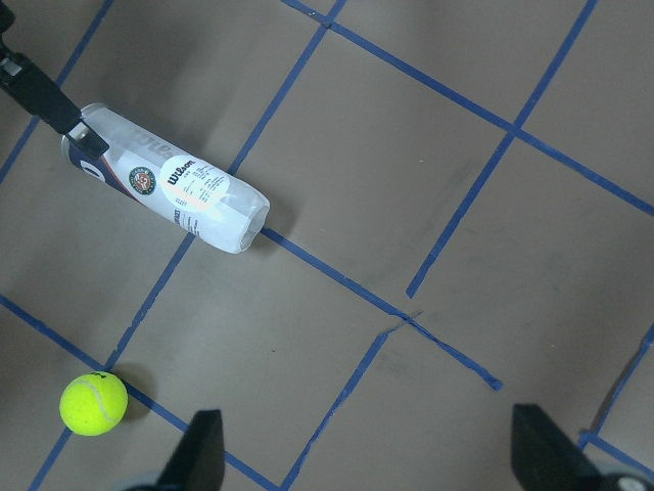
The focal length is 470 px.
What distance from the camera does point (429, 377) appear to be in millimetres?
516

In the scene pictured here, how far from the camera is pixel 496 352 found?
511 millimetres

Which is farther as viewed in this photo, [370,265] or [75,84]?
[75,84]

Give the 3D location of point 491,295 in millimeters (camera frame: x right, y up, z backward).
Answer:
(176, -52, -514)

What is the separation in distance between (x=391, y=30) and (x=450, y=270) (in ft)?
0.910

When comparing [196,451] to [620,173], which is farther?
[620,173]

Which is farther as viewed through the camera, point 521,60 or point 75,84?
point 75,84

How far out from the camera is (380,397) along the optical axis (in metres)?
0.519

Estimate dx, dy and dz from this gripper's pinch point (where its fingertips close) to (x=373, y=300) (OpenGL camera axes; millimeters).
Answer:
(38, -1, -364)

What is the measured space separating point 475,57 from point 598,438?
430 mm

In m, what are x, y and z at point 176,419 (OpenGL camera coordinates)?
(-0.172, -0.196, -0.537)

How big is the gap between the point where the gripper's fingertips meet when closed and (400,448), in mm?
395

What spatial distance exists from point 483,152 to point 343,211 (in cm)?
16.6

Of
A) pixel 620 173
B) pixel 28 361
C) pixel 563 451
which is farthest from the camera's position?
pixel 28 361

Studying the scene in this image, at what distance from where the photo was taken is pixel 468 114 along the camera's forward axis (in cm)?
52.3

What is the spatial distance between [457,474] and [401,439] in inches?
2.73

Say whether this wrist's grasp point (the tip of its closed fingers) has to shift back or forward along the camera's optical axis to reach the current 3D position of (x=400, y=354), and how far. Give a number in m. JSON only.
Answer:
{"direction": "forward", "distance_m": 0.359}

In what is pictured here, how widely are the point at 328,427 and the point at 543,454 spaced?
428mm

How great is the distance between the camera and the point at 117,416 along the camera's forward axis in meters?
0.507

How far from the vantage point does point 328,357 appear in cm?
52.6

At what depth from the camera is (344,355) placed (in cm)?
52.4

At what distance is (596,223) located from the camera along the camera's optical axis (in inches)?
19.97

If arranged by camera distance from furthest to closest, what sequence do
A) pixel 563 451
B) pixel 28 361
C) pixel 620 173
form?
1. pixel 28 361
2. pixel 620 173
3. pixel 563 451

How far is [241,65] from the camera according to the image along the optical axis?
1.795 feet

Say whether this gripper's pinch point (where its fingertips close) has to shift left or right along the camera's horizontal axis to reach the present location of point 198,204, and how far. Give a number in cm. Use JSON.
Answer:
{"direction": "left", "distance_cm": 14.0}

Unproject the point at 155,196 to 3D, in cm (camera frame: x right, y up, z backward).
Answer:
(-17.3, 5.0, -47.6)

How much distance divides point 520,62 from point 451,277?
0.814 ft
